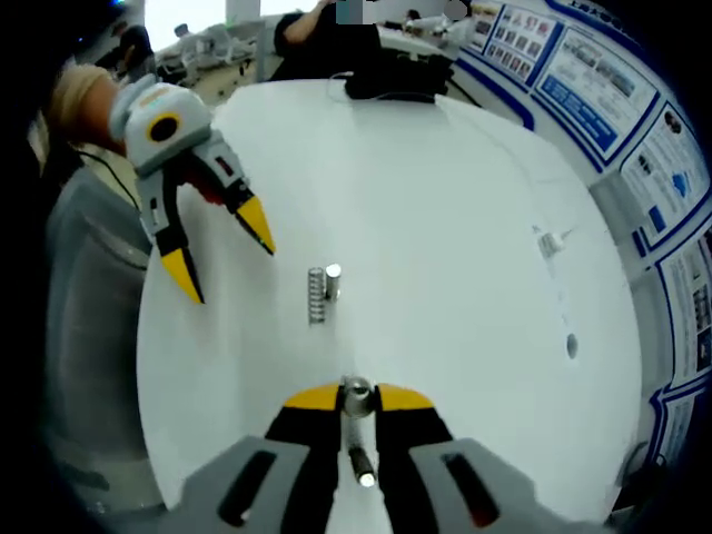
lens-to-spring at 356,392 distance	10.9 cm
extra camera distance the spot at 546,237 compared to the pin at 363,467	15.2 cm
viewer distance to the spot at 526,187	37.9 cm
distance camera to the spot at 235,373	18.2 cm
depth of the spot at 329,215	26.6 cm
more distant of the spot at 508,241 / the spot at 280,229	the spot at 508,241
